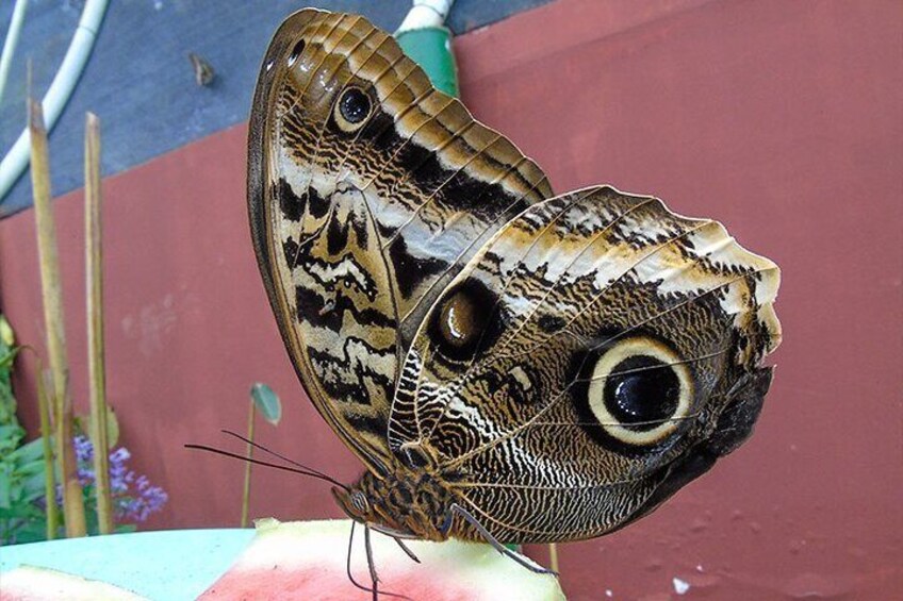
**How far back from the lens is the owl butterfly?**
193 millimetres

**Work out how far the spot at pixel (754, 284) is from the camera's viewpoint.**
190 millimetres

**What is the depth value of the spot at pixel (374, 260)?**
197 millimetres

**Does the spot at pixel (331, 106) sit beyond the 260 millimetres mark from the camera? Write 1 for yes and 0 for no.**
0

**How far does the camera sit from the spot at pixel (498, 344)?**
194 millimetres

